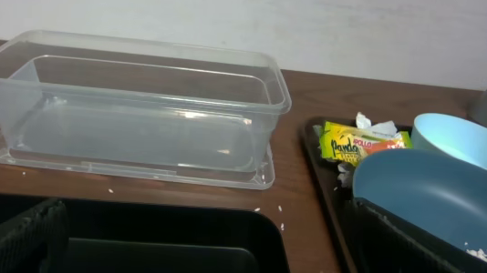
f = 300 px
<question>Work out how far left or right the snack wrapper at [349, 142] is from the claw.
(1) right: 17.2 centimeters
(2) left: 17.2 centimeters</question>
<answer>(1)</answer>
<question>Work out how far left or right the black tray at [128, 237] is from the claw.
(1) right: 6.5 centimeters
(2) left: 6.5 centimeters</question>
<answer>(2)</answer>
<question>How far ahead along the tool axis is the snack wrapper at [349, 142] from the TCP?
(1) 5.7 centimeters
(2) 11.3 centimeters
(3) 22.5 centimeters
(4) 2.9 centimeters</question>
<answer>(3)</answer>
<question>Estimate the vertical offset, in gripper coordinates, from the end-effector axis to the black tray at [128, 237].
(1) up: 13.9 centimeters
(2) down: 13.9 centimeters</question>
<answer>(2)</answer>
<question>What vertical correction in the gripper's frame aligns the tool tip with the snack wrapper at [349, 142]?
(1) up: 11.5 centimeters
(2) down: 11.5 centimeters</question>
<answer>(2)</answer>
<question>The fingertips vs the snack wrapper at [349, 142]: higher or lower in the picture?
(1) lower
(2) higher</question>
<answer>(1)</answer>
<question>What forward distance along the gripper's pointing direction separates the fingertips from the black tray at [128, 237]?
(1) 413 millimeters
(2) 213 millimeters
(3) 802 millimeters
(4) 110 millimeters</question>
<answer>(4)</answer>
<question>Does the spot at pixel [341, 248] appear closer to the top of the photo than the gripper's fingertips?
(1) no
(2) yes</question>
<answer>(1)</answer>
